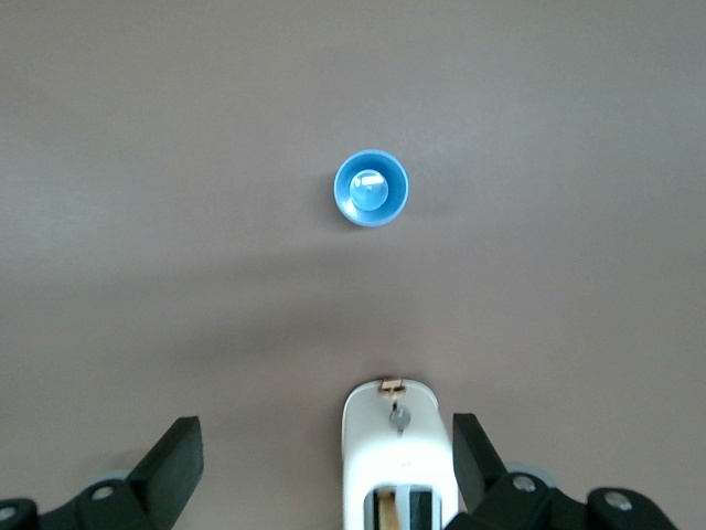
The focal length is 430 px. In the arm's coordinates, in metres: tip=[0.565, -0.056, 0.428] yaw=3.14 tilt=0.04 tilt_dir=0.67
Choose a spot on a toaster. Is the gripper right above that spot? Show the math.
Toaster: pixel (397, 464)
Spot straight below the gripper: (355, 265)
Error right in the picture ≈ 0.046 m
Error up in the picture ≈ -0.192 m
Picture right, in the arm's axes = (cos(yaw), sin(yaw)) = (cos(3.14), sin(3.14)) = (-1.000, 0.002)
Picture up, in the arm's axes = (-sin(yaw), cos(yaw)) = (-0.002, -1.000)
Move = error right × picture right + error up × picture up = 0.046 × (-1.000, 0.002) + (-0.192) × (-0.002, -1.000) = (-0.046, 0.192) m
Target = tip + move = (0.565, -0.056) + (-0.046, 0.192) = (0.519, 0.136) m
Distance to move = √((-0.046)² + 0.192²) = 0.197 m
Lined up (within 0.02 m)? 0.197 ≥ 0.02, so no
